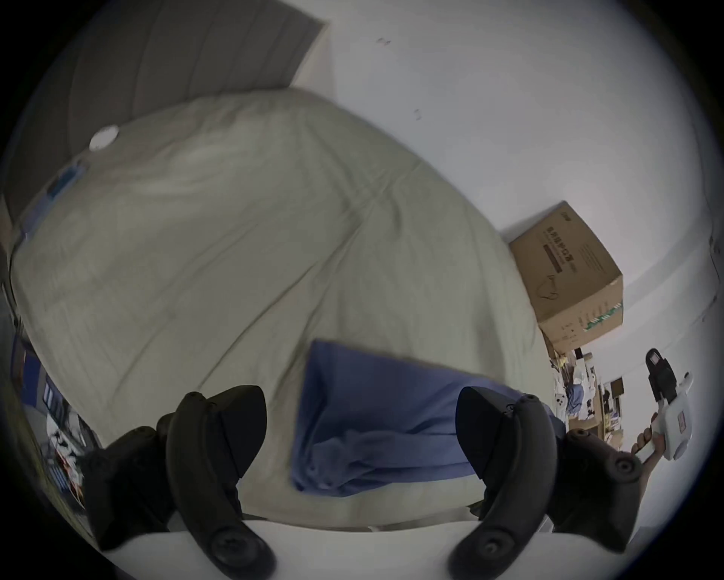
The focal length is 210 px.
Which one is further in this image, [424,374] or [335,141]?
[335,141]

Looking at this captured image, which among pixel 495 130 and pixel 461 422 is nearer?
pixel 461 422

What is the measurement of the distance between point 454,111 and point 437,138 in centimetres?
16.6

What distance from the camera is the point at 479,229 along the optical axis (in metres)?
0.789

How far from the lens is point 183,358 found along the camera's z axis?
0.422ft

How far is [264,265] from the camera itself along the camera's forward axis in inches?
8.31

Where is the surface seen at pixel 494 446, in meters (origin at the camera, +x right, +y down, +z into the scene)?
(0.048, 0.057, 0.054)

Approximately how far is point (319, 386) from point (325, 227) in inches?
8.09

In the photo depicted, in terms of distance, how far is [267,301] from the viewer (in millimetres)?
196

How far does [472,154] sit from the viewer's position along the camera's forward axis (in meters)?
0.830

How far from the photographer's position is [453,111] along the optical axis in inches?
27.41

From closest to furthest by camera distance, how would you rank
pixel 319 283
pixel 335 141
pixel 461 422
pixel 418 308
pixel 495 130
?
pixel 461 422 → pixel 319 283 → pixel 418 308 → pixel 335 141 → pixel 495 130

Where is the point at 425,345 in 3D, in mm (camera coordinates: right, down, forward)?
(87, 76, 284)

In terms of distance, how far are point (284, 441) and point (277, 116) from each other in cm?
63.8

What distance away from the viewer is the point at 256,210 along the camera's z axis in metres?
0.238

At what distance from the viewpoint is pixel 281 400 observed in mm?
160

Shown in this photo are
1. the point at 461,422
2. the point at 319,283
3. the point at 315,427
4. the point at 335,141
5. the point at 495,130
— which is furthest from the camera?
the point at 495,130

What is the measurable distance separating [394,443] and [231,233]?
0.943 feet

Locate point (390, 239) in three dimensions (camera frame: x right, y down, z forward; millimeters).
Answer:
(48, -88, 357)

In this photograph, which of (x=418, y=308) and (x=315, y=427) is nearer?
(x=315, y=427)

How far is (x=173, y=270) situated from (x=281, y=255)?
4.69 inches

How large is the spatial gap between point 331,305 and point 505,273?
30.55 inches

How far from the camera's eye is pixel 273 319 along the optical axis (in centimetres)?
19.1
